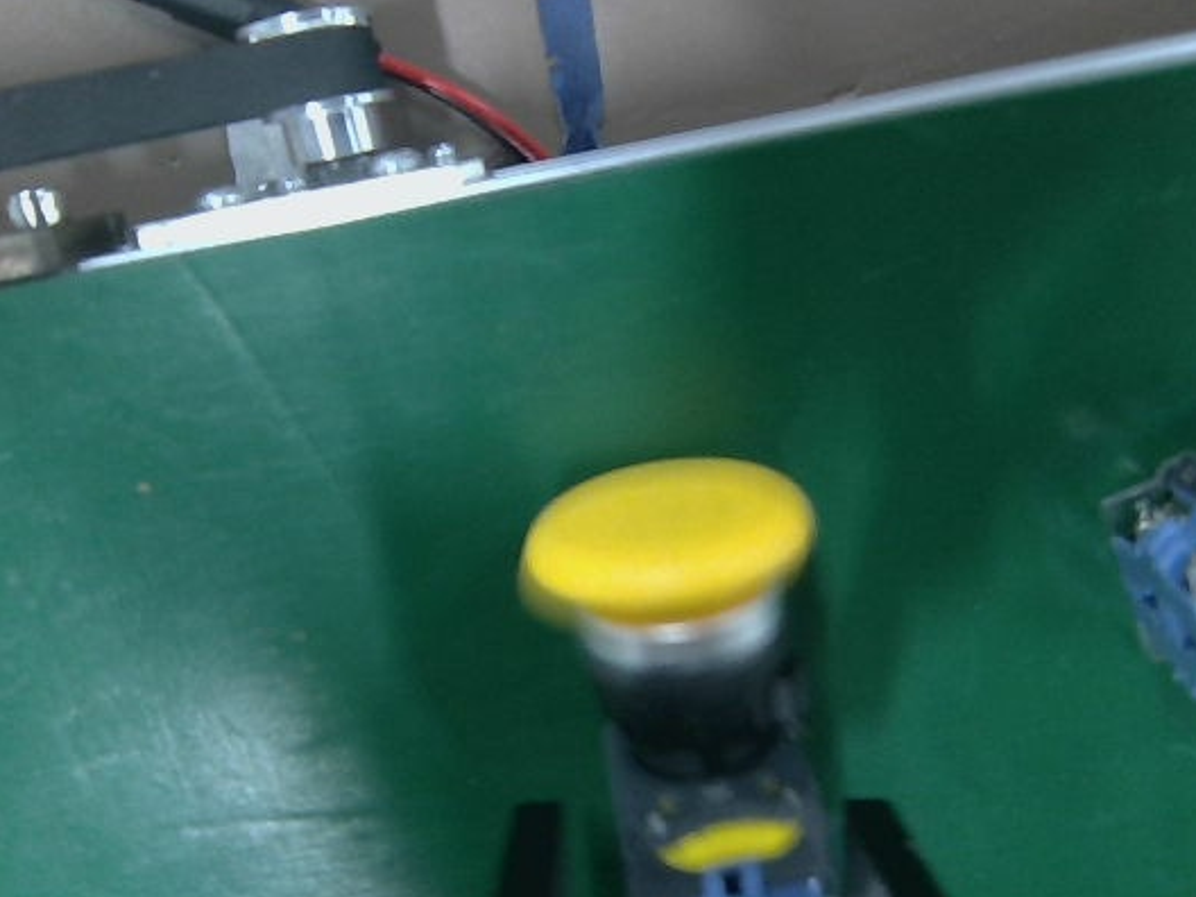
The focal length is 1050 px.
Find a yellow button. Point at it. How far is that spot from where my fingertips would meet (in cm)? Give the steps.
Where the fingertips would meet: at (699, 863), depth ≈ 16.0 cm
Yellow button: at (669, 540), depth ≈ 14.0 cm
Ahead = object depth - fingertip depth = 14.0 - 16.0 = -2.0 cm
Right of the fingertips ≈ -0.6 cm
Down from the fingertips ≈ -5.0 cm
Distance = √(ahead² + right² + down²) = √((-2.0)² + (-0.6)² + (-5.0)²) = 5.4 cm
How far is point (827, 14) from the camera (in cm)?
20.2
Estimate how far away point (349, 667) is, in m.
0.161
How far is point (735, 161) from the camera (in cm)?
13.9
